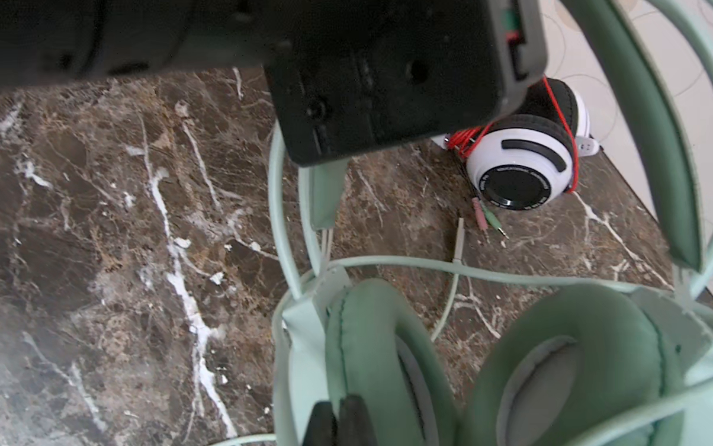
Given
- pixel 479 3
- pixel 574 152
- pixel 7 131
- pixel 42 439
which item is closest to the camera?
pixel 479 3

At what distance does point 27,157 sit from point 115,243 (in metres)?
0.093

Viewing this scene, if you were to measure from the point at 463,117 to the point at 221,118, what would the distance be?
32.8cm

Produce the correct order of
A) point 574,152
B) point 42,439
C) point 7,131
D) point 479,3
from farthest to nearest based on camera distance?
point 574,152 → point 7,131 → point 42,439 → point 479,3

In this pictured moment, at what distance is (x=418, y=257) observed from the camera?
1.274 ft

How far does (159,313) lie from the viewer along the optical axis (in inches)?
11.76

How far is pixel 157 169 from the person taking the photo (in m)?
0.329

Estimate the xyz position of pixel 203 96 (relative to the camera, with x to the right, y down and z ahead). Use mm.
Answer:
(-146, -113, 364)

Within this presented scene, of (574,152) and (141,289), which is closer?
(141,289)

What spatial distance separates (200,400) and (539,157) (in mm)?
343

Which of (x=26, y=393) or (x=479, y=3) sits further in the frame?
(x=26, y=393)

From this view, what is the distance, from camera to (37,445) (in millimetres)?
253

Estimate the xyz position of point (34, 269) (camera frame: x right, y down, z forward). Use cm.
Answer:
(-23.1, 3.0, 27.7)

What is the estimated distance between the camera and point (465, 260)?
16.39 inches

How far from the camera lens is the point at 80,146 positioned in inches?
12.26

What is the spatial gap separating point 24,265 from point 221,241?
136 millimetres

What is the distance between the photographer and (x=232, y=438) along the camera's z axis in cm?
29.4

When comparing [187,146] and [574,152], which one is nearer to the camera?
[187,146]

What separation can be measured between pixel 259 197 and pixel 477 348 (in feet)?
0.793

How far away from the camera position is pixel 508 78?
7.5 cm

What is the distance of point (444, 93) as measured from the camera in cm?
8.1

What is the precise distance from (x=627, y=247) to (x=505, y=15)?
53.4 cm

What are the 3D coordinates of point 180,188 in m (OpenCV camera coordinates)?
(-0.151, -0.028, 0.331)
